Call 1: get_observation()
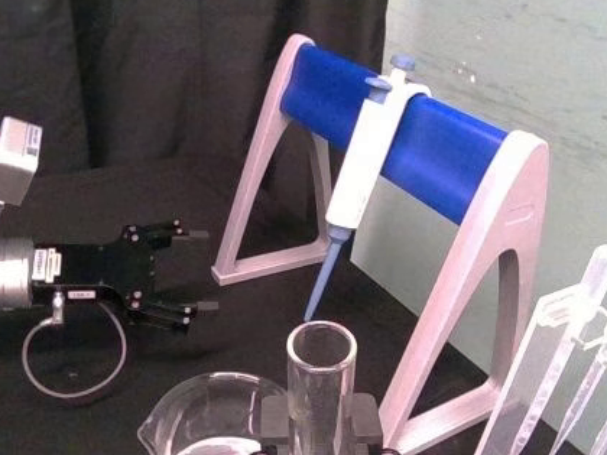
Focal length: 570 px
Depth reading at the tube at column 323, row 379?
5.3 in
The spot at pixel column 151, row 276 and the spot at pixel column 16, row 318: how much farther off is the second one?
3.5 in
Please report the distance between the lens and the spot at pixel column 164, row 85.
34.3 in
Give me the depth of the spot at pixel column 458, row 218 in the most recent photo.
15.9 in
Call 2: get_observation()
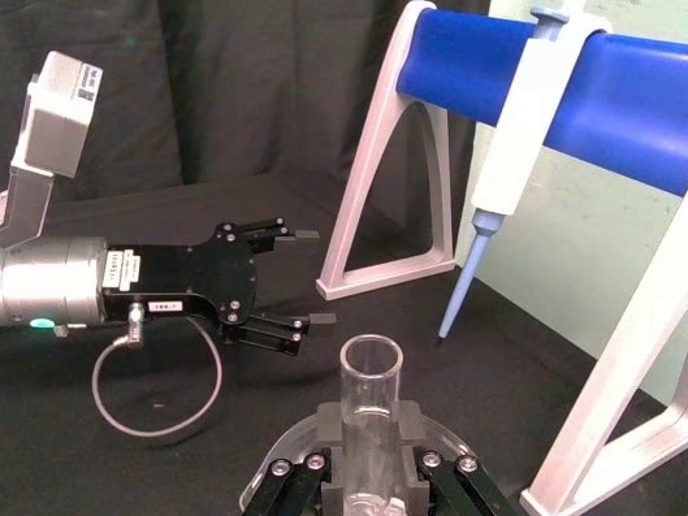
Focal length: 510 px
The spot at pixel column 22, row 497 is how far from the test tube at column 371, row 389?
11.6 in
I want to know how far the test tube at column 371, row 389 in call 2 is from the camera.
5.5 in
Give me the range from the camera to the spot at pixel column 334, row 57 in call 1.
20.6 in
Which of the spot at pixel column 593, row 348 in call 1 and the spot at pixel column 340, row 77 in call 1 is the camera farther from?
the spot at pixel column 340, row 77 in call 1
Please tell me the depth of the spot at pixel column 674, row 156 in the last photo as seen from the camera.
10.3 in
